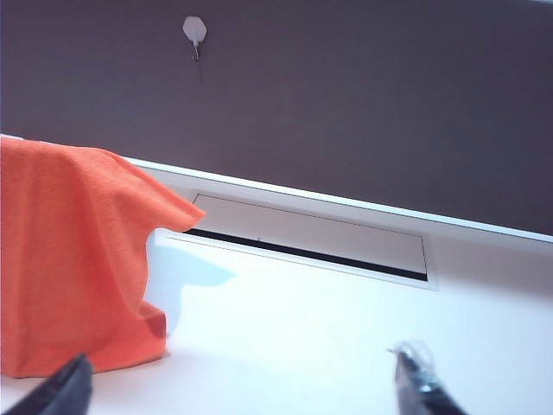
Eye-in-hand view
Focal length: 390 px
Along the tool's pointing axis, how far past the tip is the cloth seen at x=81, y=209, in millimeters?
To be level with the cloth seen at x=81, y=209, the gripper must still advance 232 mm.
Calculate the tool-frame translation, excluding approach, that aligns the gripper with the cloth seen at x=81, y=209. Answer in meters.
To center the cloth seen at x=81, y=209 on the tool axis, the gripper moves 0.174 m to the left and 0.104 m down.
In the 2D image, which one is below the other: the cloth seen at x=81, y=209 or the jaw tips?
In the 2D image, the jaw tips are below the cloth seen at x=81, y=209.
